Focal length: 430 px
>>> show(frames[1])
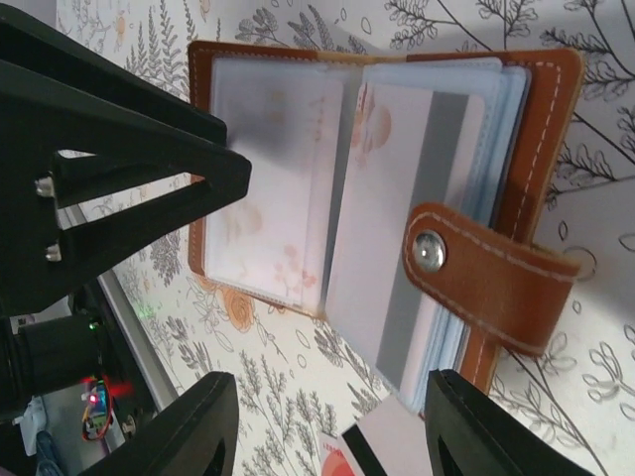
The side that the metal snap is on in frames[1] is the right.
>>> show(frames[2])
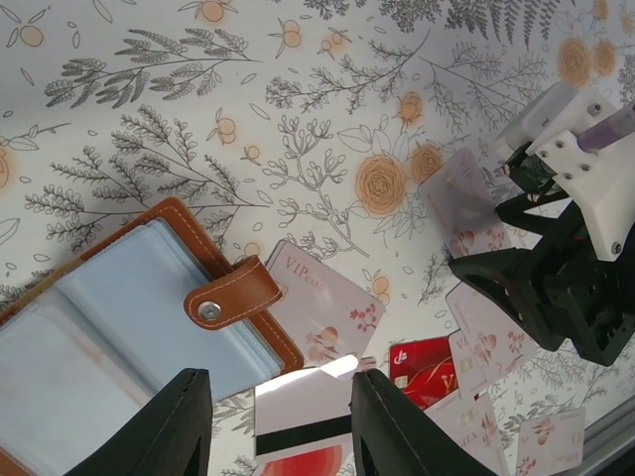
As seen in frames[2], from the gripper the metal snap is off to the left.
